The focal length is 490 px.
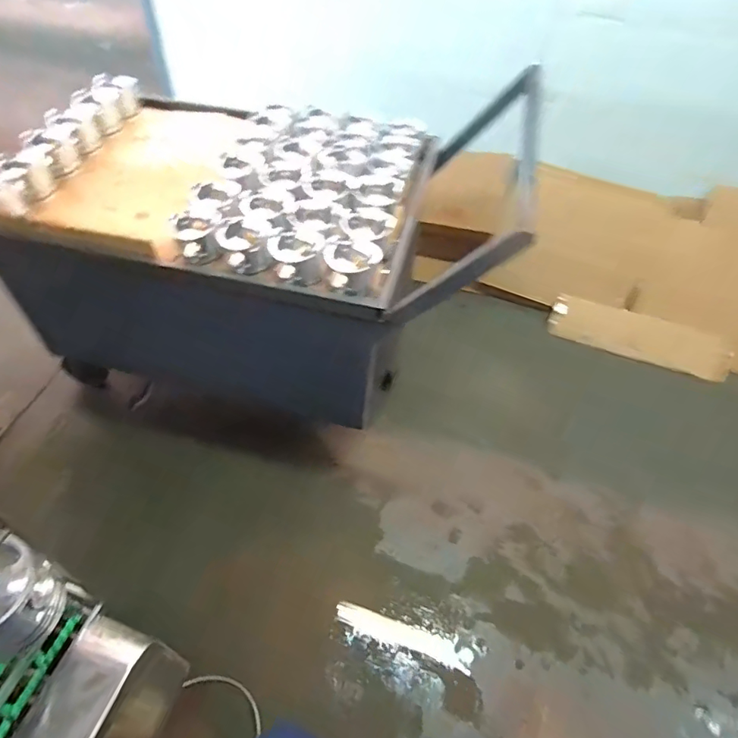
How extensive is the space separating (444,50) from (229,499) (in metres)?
1.845

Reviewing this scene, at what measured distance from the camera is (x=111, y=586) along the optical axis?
1.372 metres

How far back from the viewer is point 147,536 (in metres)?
1.453

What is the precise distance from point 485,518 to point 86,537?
4.060ft

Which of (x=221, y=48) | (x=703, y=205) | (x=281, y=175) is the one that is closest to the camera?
(x=281, y=175)

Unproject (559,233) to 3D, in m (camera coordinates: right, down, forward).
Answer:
(0.651, -0.459, 1.798)

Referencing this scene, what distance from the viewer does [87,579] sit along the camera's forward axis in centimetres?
137.3

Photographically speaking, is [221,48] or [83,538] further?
[221,48]

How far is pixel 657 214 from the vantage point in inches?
71.28

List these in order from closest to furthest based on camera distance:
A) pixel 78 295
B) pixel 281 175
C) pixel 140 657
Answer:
pixel 140 657
pixel 281 175
pixel 78 295

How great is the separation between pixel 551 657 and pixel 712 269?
1458 mm

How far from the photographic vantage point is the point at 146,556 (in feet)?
4.706

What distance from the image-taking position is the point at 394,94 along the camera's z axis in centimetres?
212.4

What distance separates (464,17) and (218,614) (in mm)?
2199

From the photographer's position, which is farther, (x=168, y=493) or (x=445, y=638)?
(x=168, y=493)

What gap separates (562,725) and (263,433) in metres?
1.113

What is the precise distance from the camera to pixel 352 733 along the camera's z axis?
1110 millimetres

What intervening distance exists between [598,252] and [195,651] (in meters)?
1.892

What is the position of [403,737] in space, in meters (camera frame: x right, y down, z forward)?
(0.079, 0.874, 1.100)

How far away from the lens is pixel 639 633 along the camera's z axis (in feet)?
4.165

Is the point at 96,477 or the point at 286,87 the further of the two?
the point at 286,87

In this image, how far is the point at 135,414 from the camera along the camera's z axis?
5.180 ft

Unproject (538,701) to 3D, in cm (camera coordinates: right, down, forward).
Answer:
(41.3, 82.4, 118.0)
